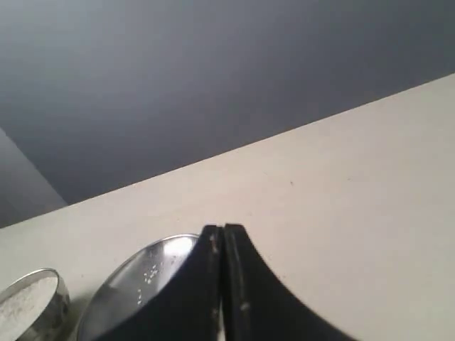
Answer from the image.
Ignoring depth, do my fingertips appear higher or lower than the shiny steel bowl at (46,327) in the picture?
higher
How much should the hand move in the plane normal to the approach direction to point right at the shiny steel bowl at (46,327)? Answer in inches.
left: 8 inches, then down: 11 inches
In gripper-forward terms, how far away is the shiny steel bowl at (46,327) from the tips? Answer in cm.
23 centimeters
